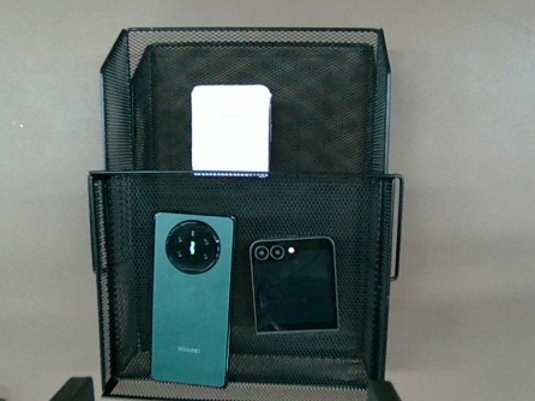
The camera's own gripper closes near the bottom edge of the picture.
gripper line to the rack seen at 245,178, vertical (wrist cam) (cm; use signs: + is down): -7
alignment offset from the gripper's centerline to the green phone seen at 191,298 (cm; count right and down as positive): (-5, 3)
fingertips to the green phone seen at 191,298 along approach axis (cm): 24
